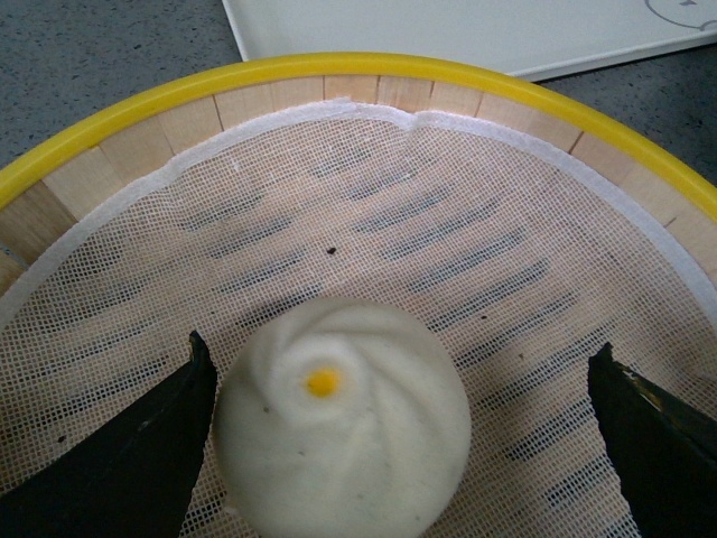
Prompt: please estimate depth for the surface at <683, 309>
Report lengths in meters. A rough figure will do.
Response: 0.13 m

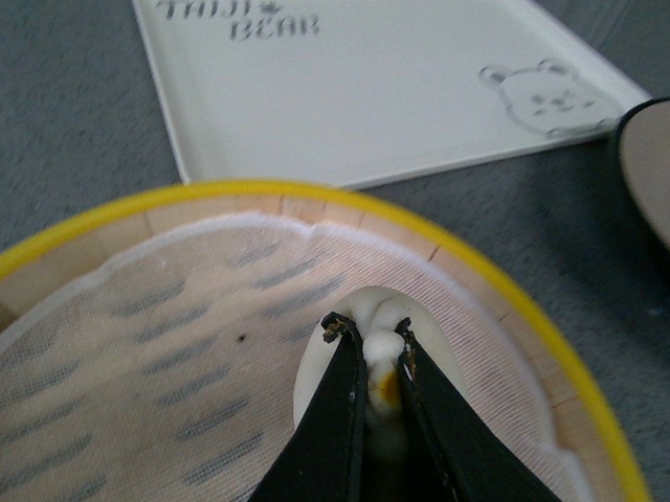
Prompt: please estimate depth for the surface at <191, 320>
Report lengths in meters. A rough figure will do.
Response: 0.16 m

